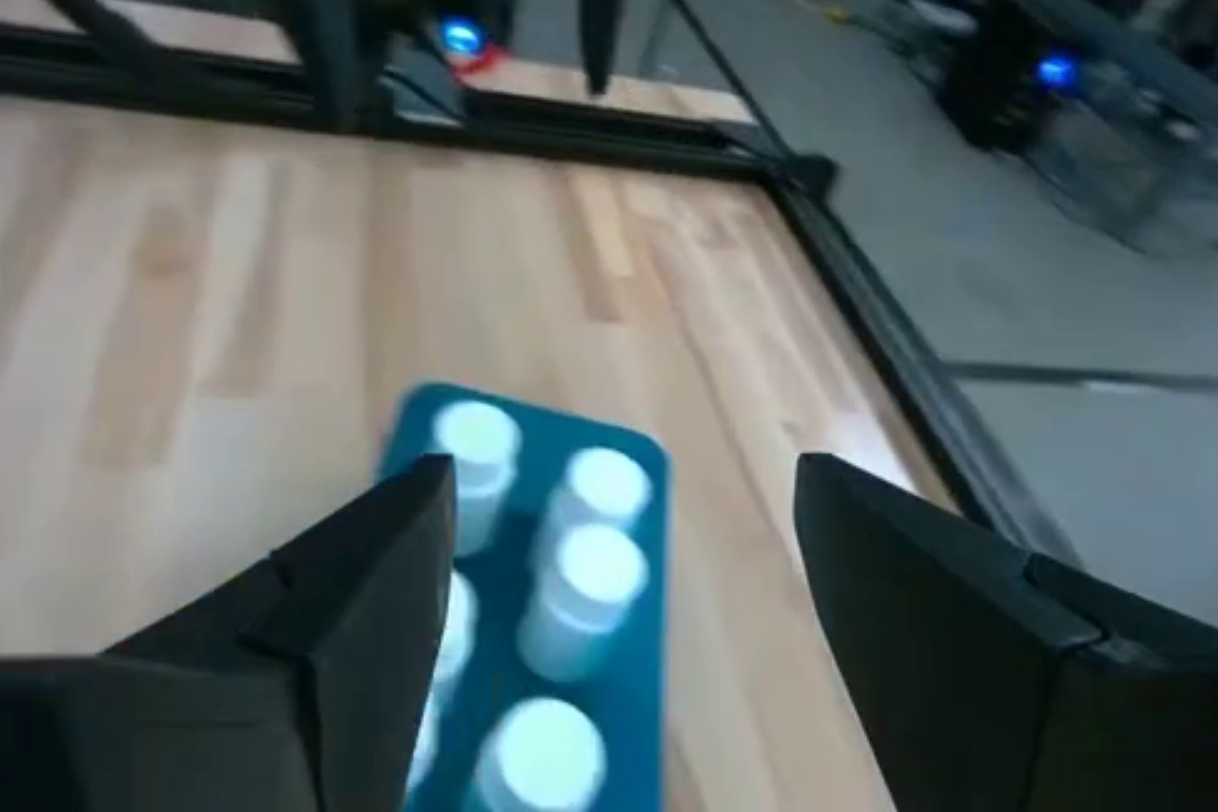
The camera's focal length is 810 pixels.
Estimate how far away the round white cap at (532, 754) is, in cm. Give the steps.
True span ≈ 3.9 cm
Edge pixels: (486, 754), (604, 754)
Span in pixels = 604 − 486 = 118 px
Distance from the camera = focal length × true span ÷ span in pixels = 810 × 3.9 ÷ 118 = 26.8 cm
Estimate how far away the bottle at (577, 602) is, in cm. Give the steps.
True span ≈ 3.8 cm
Edge pixels: (537, 579), (619, 626)
Span in pixels = √((619 − 537)² + (626 − 579)²) = 95 px
Distance from the camera = focal length × true span ÷ span in pixels = 810 × 3.8 ÷ 95 = 32.4 cm
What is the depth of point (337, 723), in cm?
6.7
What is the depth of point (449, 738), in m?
0.328
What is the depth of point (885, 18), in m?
4.229
